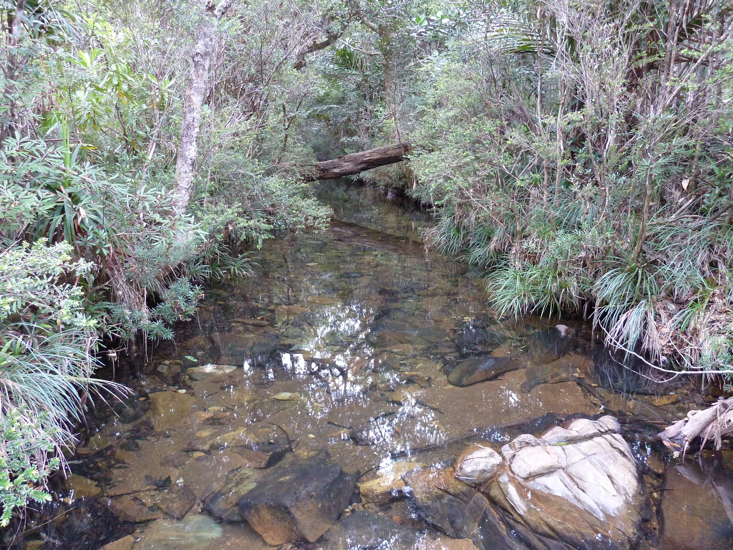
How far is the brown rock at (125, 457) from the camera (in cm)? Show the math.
Endpoints: (114, 456), (136, 457)
Real size ~ 17.7 cm
Size in the image = sqrt((136 - 114)**2 + (457 - 456)**2) = 22 px
Focal length ~ 430 px
Distance from the camera = focal length * real size / size in the image = 430 * 17.7 / 22 = 346.0 cm
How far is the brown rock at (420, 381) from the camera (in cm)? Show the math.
Endpoints: (405, 372), (432, 384)
Real size ~ 32.4 cm
Size in the image = sqrt((432 - 405)**2 + (384 - 372)**2) = 30 px
Distance from the camera = focal length * real size / size in the image = 430 * 32.4 / 30 = 464.4 cm
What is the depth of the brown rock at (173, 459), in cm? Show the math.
Endpoints: (160, 465), (189, 454)
Real size ~ 25.4 cm
Size in the image = sqrt((189 - 160)**2 + (465 - 454)**2) = 31 px
Distance from the camera = focal length * real size / size in the image = 430 * 25.4 / 31 = 352.3 cm
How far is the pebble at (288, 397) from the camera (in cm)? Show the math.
Endpoints: (272, 396), (301, 396)
Real size ~ 30.1 cm
Size in the image = 301 - 272 = 29 px
Distance from the camera = focal length * real size / size in the image = 430 * 30.1 / 29 = 446.3 cm
